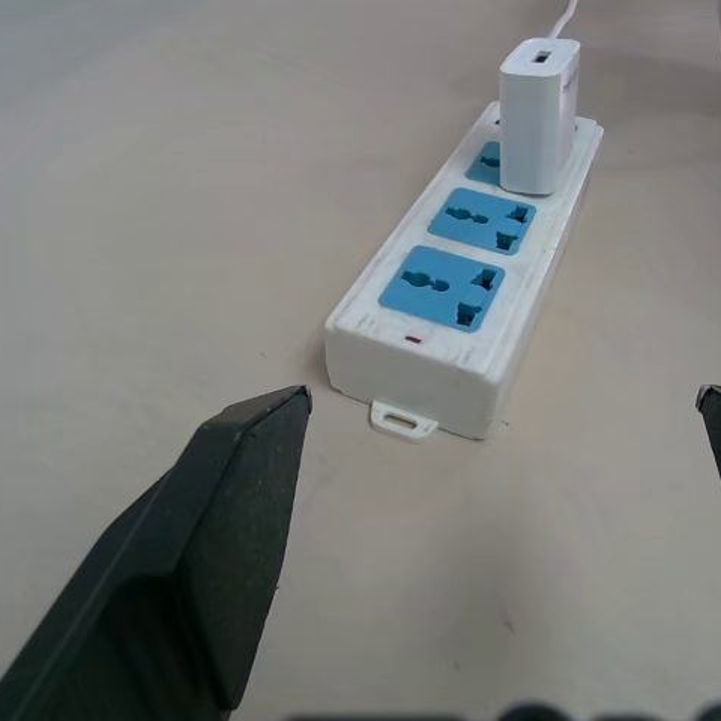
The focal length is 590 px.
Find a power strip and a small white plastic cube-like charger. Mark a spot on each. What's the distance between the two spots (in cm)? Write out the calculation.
Power strip: at (428, 334), depth ≈ 17.5 cm
Small white plastic cube-like charger: at (539, 74), depth ≈ 19.5 cm
Difference in the image plane ≈ 9.5 cm
Depth difference = 19.5 - 17.5 = 2.0 cm
Distance = sqrt(difference in the image plane^2 + depth difference^2) = sqrt(9.5^2 + 2.0^2) = 9.7 cm
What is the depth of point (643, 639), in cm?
14.7
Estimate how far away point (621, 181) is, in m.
0.288
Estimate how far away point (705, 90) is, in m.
0.364
